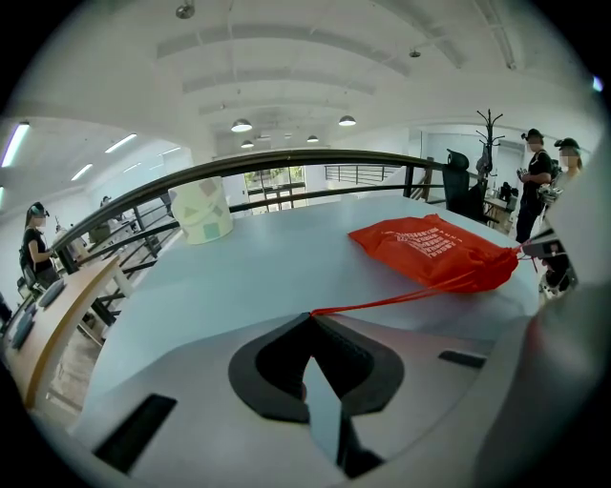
How far is the point at x=365, y=182 from where the picture was taken?
(a) 2.39 m
(b) 21.02 m
(c) 10.19 m
(d) 4.94 m
(d) 4.94 m

Give the 3D distance separating the point at x=263, y=183 and the point at x=295, y=117.
(a) 2.91 m
(b) 1.10 m
(c) 1.79 m
(a) 2.91 m

Which of these is closer to the viewer: the point at x=295, y=117 or the point at x=188, y=146?
(a) the point at x=295, y=117
(b) the point at x=188, y=146
(b) the point at x=188, y=146

What's the depth of the point at x=179, y=192 in this frame?
(a) 0.67 m
(b) 0.31 m
(b) 0.31 m

I'm trying to tell which is farther from the camera, the point at x=266, y=180 or the point at x=331, y=302.
(a) the point at x=266, y=180
(b) the point at x=331, y=302
(a) the point at x=266, y=180

Estimate the distance that separates the point at x=179, y=192 and the point at x=365, y=182.
(a) 2.73 m
(b) 11.73 m
(c) 5.66 m
(d) 1.32 m
(c) 5.66 m

